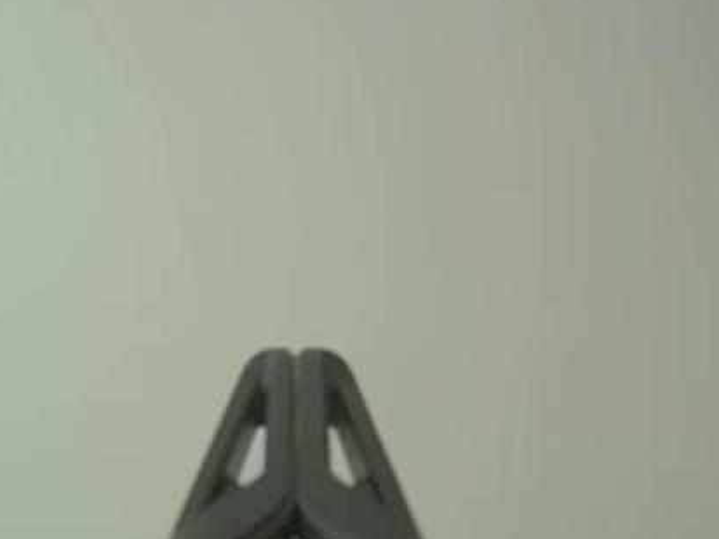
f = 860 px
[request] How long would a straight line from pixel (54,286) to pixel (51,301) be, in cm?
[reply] approx 1.7 centimetres
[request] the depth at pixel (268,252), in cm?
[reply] I'd say 77.4 centimetres.
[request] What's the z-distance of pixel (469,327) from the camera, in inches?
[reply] Approximately 31.9 inches.
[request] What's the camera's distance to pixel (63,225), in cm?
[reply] Its depth is about 75.7 centimetres.
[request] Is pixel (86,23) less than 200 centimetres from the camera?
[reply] yep
